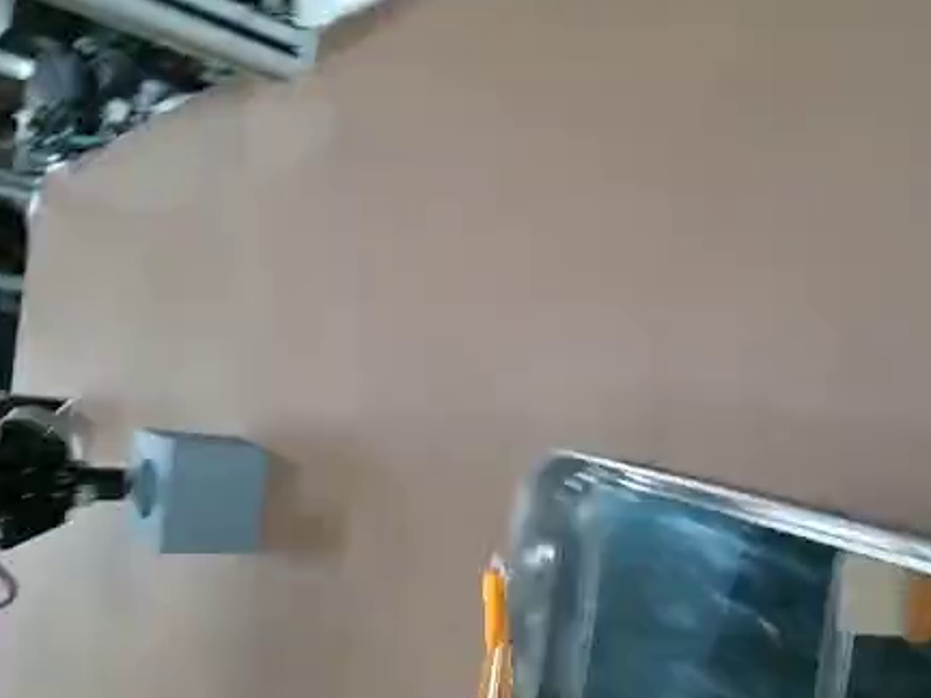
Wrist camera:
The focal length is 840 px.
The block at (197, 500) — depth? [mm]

657

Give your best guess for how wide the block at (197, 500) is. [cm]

10.6

